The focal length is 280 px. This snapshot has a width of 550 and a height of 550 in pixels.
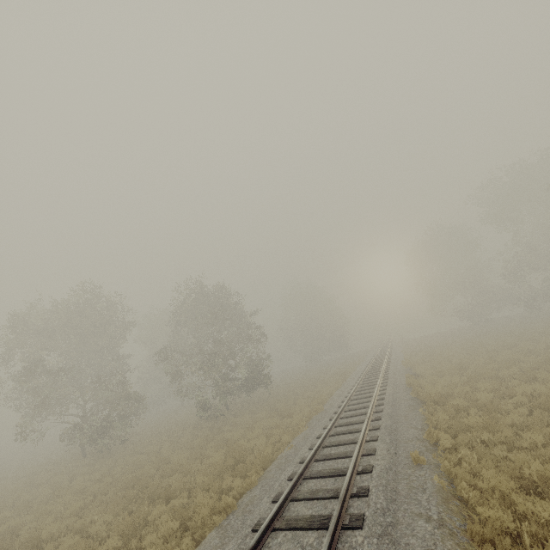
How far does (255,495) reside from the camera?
809 centimetres

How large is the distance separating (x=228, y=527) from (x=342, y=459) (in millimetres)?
3714

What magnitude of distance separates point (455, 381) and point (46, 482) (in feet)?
85.6

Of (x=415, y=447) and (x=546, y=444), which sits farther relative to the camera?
(x=415, y=447)

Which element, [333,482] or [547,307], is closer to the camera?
[333,482]

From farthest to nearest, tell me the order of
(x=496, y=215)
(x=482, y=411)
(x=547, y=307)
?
(x=547, y=307) > (x=496, y=215) > (x=482, y=411)

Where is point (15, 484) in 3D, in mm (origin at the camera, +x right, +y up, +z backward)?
(-16883, -13590, -17859)

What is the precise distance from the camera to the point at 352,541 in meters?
5.03

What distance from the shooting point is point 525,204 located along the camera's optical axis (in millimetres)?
33781

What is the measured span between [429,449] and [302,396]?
51.4 ft

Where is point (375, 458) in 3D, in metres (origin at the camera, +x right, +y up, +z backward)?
(2.94, -5.33, -8.00)

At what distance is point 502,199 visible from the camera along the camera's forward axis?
1280 inches

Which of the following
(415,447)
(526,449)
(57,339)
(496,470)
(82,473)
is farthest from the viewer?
(57,339)

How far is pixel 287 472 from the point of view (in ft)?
28.7

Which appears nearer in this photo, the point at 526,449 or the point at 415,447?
the point at 526,449

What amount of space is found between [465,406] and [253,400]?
2129 centimetres

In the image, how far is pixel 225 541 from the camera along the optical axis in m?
6.30

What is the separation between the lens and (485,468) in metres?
6.64

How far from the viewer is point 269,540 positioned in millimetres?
5707
